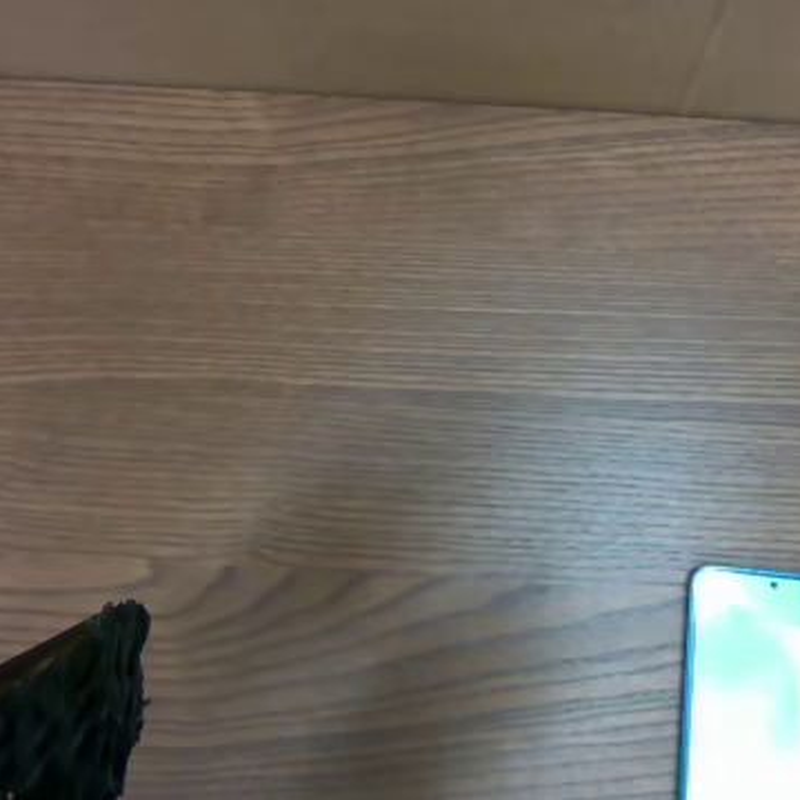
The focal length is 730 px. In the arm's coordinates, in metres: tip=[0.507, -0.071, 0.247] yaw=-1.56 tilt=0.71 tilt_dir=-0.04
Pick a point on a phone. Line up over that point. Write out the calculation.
Phone: at (765, 678)
Where the gripper would land: (467, 607)
Error right in the image ≈ 0.136 m
Error up in the image ≈ -0.030 m
Image right, in the arm's axes = (cos(yaw), sin(yaw)) = (cos(-1.56), sin(-1.56)) = (0.011, -1.000)
Image up, in the arm's axes = (-sin(yaw), cos(yaw)) = (1.000, 0.011)
Move = error right × image right + error up × image up = 0.136 × (0.011, -1.000) + (-0.030) × (1.000, 0.011) = (-0.029, -0.136) m
Goal = tip + move = (0.507, -0.071) + (-0.029, -0.136) = (0.478, -0.207) m
Length of the move = √((-0.029)² + (-0.136)²) = 0.139 m
Lined up already (within 0.02 m)? 0.139 ≥ 0.02, so no
